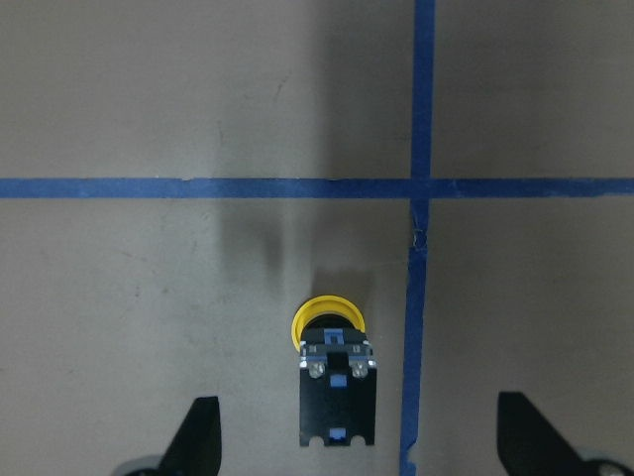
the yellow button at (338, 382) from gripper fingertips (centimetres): 1.1
